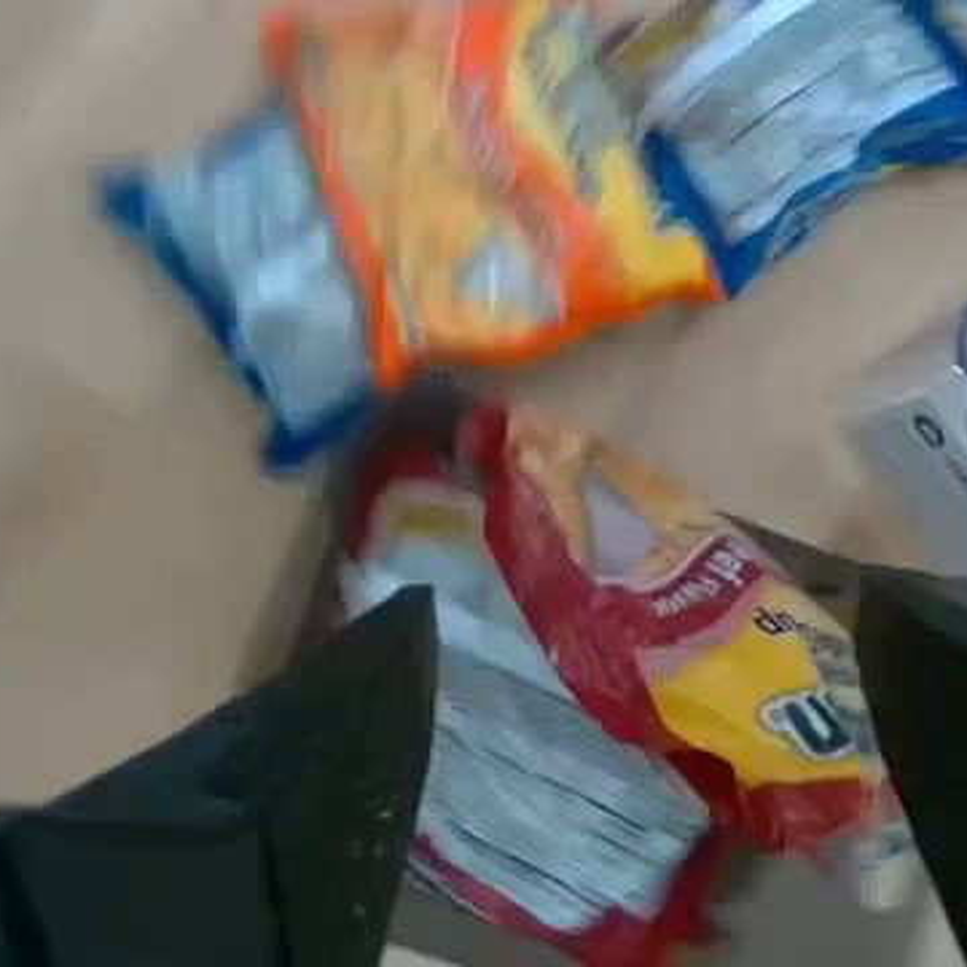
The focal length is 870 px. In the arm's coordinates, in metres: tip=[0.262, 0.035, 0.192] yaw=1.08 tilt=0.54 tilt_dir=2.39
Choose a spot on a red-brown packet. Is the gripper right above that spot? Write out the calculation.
Red-brown packet: at (624, 670)
Going straight down, the gripper lands at: (535, 633)
Offset right in the picture ≈ 0.019 m
Offset up in the picture ≈ -0.009 m
Picture right, in the arm's axes = (cos(yaw), sin(yaw)) = (cos(1.08), sin(1.08)) = (0.471, 0.882)
Picture up, in the arm's axes = (-sin(yaw), cos(yaw)) = (-0.882, 0.471)
Move = offset right × picture right + offset up × picture up = 0.019 × (0.471, 0.882) + (-0.009) × (-0.882, 0.471) = (0.017, 0.013) m
Goal = tip + move = (0.262, 0.035) + (0.017, 0.013) = (0.279, 0.048) m
Length of the move = √(0.017² + 0.013²) = 0.021 m
Lined up (within 0.02 m)? 0.021 ≥ 0.02, so no
